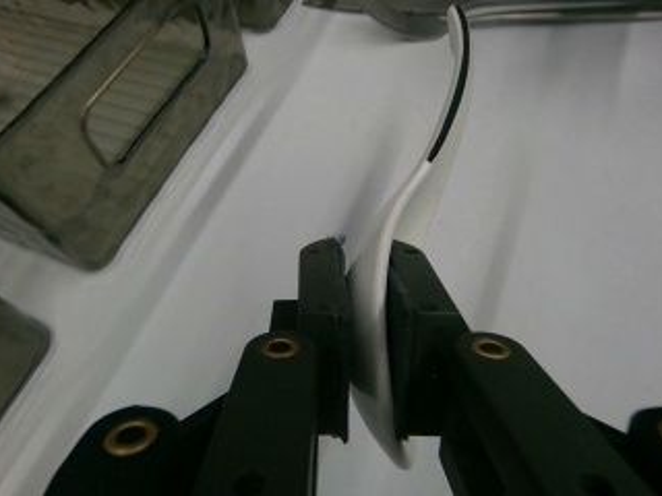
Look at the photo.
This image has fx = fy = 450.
**Let me know the depth of the point at (x=329, y=38). I need it in inches. Reply in plain English.**
The point at (x=329, y=38) sits 10.6 inches from the camera.

**Camera distance of the point at (x=65, y=288) in inches? Reply in plain English.**
Measured from the camera, the point at (x=65, y=288) is 7.6 inches away.

**Tell me the distance from the viewpoint to the point at (x=143, y=242). I need it in inches. Reply in plain English.**
The image puts the point at (x=143, y=242) at a depth of 8.0 inches.

